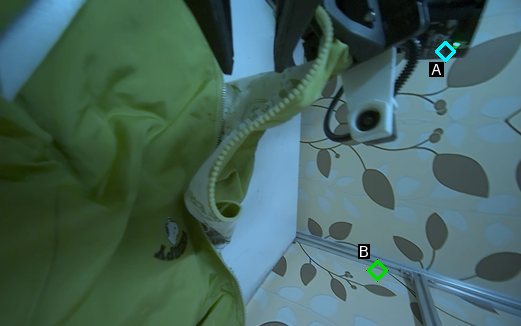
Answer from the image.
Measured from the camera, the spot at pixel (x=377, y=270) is 65.7 centimeters away.
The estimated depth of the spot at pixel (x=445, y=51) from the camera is 19.4 centimeters.
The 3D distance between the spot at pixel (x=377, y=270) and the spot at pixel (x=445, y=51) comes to 70.1 centimeters.
